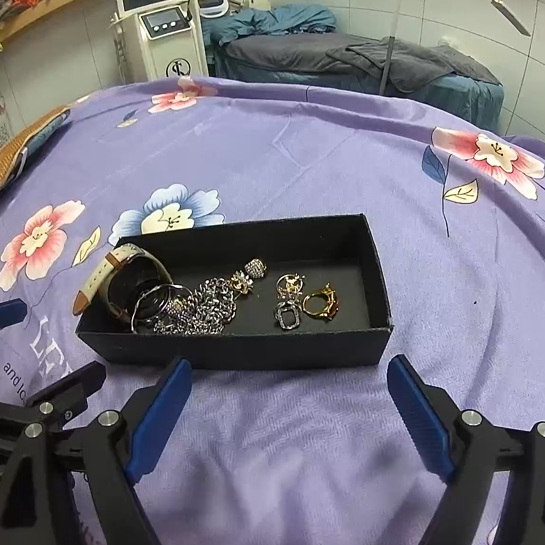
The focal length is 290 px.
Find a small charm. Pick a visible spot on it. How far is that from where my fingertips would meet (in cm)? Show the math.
Where the fingertips would meet: pixel (290, 359), depth ≈ 12.9 cm
Small charm: pixel (329, 311), depth ≈ 19.2 cm
Forward = object depth − fingertip depth = 19.2 − 12.9 = 6.3 cm
Right of the fingertips ≈ 2.7 cm
Down from the fingertips ≈ -1.5 cm
Straight-line distance = √(forward² + right² + down²) = √(6.3² + 2.7² + (-1.5)²) = 7.0 cm
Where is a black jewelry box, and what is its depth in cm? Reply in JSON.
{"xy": [329, 249], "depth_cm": 21.9}
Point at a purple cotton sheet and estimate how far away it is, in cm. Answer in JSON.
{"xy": [282, 478], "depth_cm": 12.9}
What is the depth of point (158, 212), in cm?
29.5
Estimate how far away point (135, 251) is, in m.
0.180
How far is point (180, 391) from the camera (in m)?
0.100
